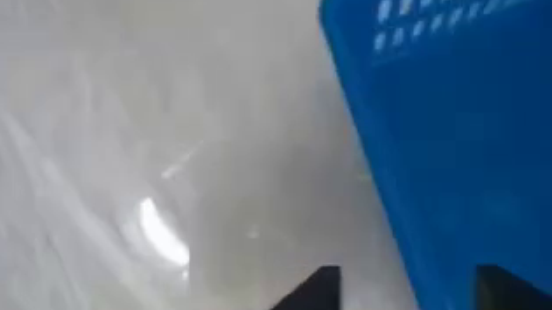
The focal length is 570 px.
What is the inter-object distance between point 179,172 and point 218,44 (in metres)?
0.046

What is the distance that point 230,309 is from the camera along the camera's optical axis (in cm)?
20.3

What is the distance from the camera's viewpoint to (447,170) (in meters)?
0.201

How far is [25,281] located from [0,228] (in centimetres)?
2.0

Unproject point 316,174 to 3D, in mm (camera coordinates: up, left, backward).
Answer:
(-7, -15, -204)

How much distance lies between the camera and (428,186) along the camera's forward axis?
200 mm

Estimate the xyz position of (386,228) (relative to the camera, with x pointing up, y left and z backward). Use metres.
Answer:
(-0.026, -0.039, -0.201)

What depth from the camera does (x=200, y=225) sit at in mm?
206

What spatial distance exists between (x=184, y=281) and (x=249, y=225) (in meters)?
0.030

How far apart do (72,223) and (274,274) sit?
0.071 m

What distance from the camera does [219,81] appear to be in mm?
209

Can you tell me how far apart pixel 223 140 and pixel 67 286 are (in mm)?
73

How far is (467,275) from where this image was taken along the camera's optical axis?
7.72 inches

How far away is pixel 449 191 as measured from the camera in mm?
200

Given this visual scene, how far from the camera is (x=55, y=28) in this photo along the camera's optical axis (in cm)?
21.4

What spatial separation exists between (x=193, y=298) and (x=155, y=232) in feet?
0.087

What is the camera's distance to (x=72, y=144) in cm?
21.1

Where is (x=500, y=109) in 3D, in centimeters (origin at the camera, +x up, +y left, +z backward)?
(1.7, -8.0, -19.9)
